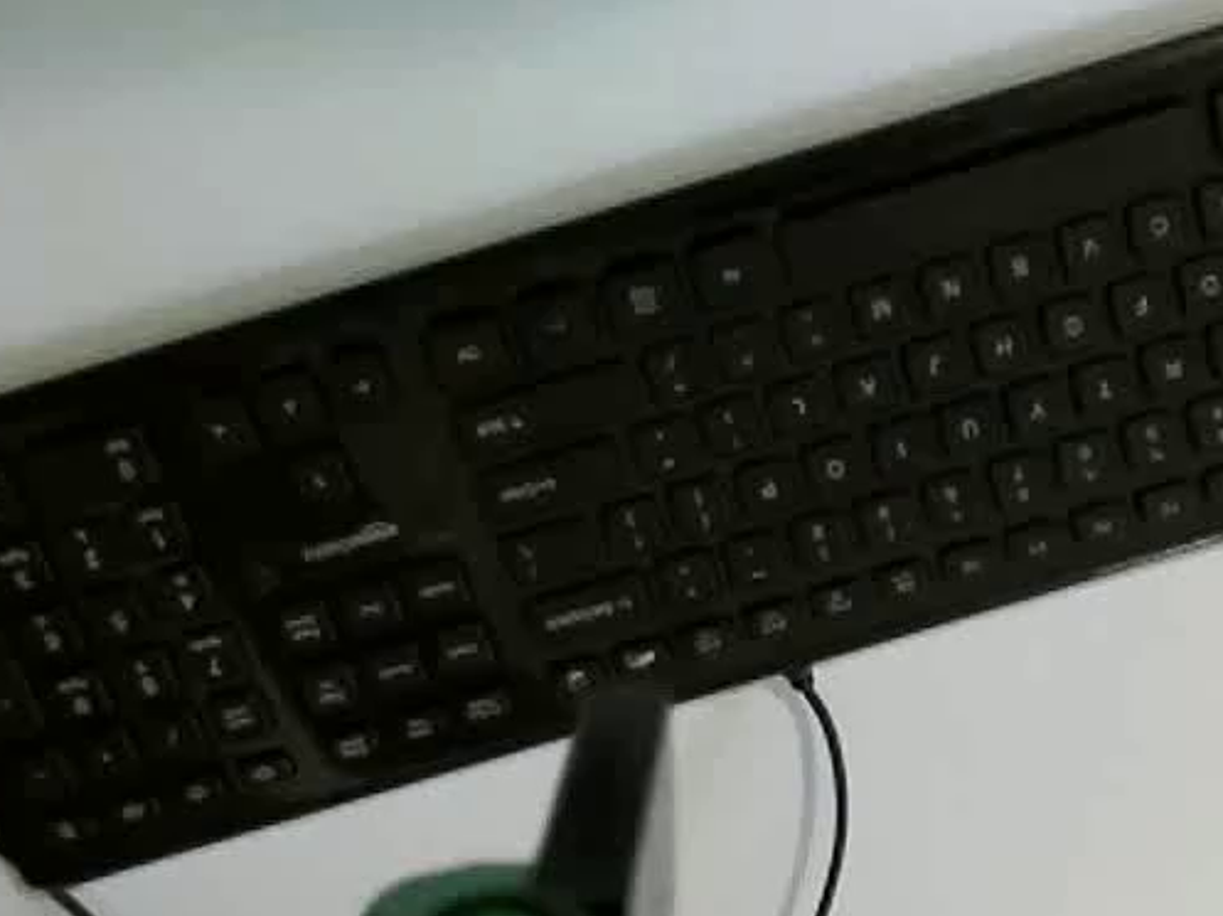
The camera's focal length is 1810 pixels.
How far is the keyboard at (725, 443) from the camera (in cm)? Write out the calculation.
Actual span ≈ 13.3 cm
Edges: (652, 198), (791, 663)
Span in the image = √((791 - 652)² + (663 - 198)²) = 485 px
Distance = focal length × actual span / span in the image = 1810 × 13.3 / 485 = 49.6 cm
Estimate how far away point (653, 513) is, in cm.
48.6
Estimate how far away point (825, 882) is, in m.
0.561
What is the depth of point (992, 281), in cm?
47.2
